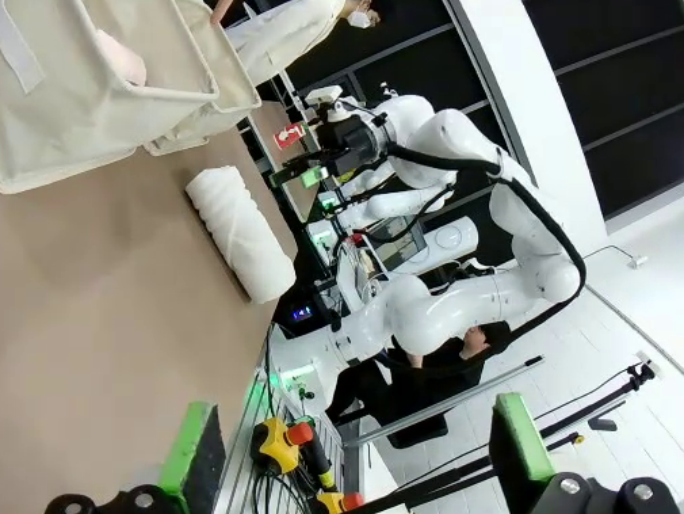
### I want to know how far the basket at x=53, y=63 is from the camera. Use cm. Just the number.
28.1

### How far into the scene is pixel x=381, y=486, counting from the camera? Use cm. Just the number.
126.7

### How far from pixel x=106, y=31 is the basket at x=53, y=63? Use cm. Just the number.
29.3

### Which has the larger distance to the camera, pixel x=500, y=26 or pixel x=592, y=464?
pixel x=500, y=26

